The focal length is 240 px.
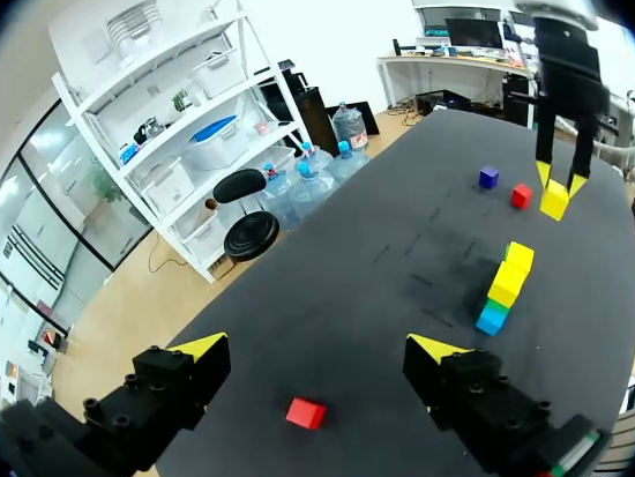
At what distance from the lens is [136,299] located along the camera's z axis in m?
1.821

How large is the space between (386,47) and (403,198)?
9.428 feet

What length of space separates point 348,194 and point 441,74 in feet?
10.127

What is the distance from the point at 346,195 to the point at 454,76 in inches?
119.45

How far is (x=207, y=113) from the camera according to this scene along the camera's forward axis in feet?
4.957

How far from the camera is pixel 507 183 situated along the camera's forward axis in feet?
1.214

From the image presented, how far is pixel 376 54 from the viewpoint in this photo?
2157mm

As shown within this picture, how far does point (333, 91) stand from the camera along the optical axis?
2.145 meters

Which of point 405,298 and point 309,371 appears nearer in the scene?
point 309,371

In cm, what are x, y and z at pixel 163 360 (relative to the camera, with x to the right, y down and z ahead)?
(-5.1, 4.0, 6.1)

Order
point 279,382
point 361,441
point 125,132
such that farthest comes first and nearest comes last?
point 125,132 > point 279,382 > point 361,441

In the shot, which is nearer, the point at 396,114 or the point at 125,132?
the point at 125,132

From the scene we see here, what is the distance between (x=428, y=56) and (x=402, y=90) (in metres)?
0.929

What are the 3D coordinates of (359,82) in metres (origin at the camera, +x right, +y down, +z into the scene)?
(0.463, -1.723, 2.256)

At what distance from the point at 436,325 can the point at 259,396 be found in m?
0.250

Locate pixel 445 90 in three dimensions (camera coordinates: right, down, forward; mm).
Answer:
(1466, -1724, 2144)

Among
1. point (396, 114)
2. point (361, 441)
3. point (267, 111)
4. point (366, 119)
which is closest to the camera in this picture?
point (361, 441)

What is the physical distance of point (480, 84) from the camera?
1.961 metres

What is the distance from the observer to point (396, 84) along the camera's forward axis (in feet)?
8.290

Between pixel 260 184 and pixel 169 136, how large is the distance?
605 millimetres

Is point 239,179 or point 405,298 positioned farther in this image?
point 239,179

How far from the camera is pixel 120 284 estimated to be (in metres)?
2.127

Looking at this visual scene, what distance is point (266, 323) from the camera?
1.138 feet
